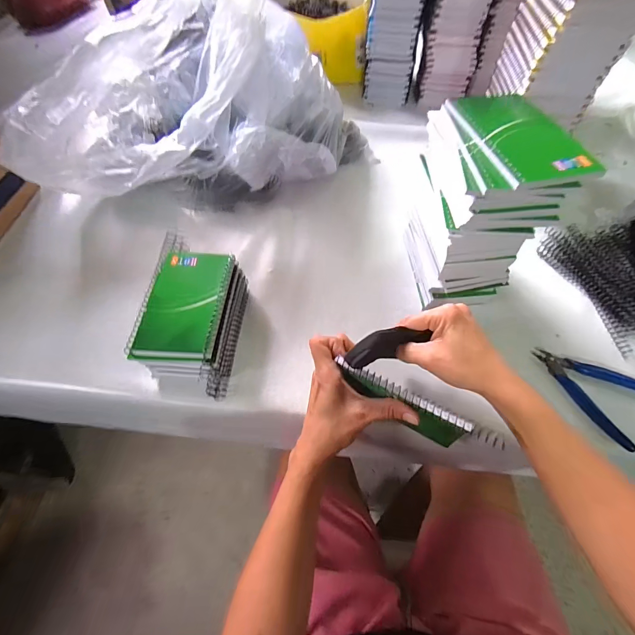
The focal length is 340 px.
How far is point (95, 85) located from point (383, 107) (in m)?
0.51

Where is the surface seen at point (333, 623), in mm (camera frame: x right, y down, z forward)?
(19, 326, 385)

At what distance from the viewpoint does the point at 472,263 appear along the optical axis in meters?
0.35

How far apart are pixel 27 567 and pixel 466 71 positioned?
1572mm

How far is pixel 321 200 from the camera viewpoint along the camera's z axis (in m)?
0.53

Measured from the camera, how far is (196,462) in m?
1.09

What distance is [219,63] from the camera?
0.38 meters

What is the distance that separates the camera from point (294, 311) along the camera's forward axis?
44.0cm

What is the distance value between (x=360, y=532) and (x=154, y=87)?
2.286ft

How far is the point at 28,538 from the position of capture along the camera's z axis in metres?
0.96

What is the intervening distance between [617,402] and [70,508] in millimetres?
1323

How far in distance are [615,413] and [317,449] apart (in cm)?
33.1

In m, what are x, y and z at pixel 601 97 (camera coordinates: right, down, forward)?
(0.592, -0.460, 0.652)

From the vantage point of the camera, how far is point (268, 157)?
50.4cm

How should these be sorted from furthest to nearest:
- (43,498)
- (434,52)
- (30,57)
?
(43,498) > (30,57) > (434,52)

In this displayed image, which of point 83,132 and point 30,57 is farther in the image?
point 30,57

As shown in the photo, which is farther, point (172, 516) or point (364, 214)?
point (172, 516)

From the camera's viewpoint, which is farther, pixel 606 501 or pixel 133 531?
pixel 133 531

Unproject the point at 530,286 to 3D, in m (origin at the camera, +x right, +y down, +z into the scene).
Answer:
(0.285, -0.044, 0.438)

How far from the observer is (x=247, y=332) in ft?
1.39

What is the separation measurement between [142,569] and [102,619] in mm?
111

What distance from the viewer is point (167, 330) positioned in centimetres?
35.7

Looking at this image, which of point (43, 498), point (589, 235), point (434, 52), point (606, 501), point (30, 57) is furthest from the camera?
point (43, 498)
